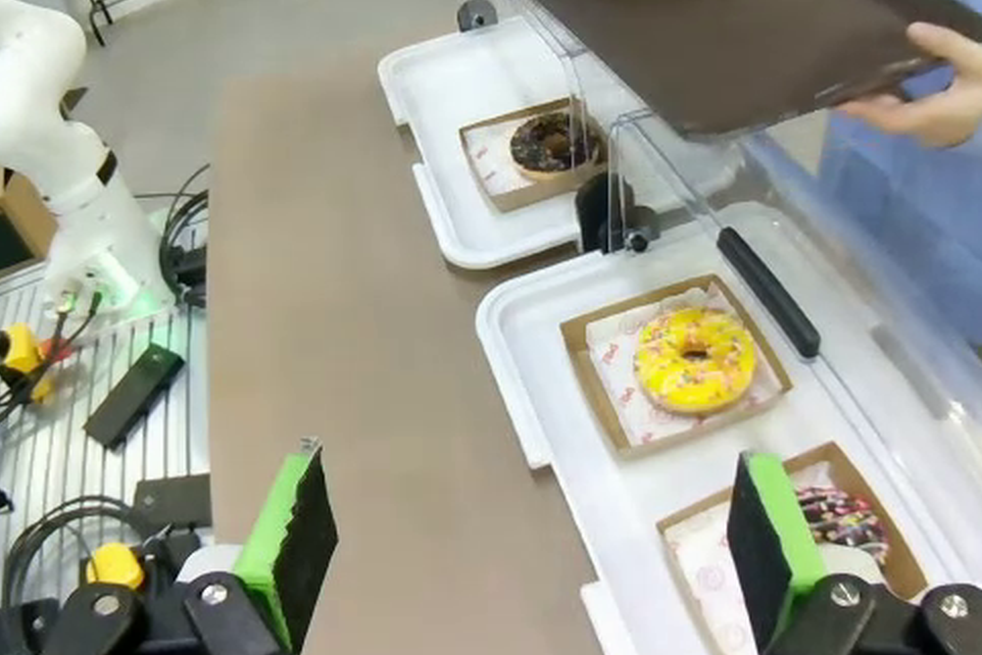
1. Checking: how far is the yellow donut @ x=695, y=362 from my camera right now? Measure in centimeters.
54.3
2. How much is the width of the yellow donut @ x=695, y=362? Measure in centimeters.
9.3
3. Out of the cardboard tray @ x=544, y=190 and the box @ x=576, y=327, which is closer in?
box
